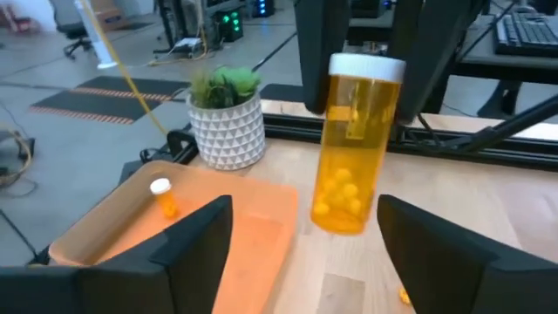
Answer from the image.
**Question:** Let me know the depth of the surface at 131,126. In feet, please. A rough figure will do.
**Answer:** 8

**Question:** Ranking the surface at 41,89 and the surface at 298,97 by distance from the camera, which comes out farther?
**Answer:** surface at 41,89

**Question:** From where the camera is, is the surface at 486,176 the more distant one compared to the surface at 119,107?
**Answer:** no

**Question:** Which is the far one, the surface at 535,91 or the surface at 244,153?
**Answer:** surface at 535,91

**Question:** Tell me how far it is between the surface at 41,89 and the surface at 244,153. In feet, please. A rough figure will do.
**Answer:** 14

